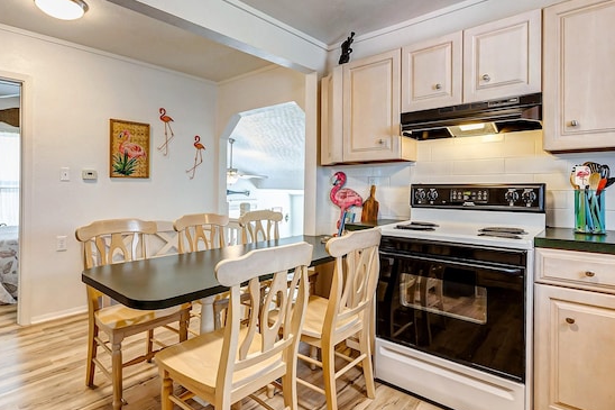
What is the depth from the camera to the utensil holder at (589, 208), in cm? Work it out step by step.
Edges: (589, 189), (589, 233)
Real span across the view: about 22.6 cm
Span in pixels = 233 - 189 = 44 px
Focal length: about 360 px
Depth = focal length * real span / span in pixels = 360 * 22.6 / 44 = 184.9 cm
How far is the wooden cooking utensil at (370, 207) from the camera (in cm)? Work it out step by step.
Edges: (372, 184), (369, 224)
Real span across the view: about 31.1 cm
Span in pixels = sqrt((372 - 369)^2 + (224 - 184)^2) = 40 px
Depth = focal length * real span / span in pixels = 360 * 31.1 / 40 = 279.9 cm
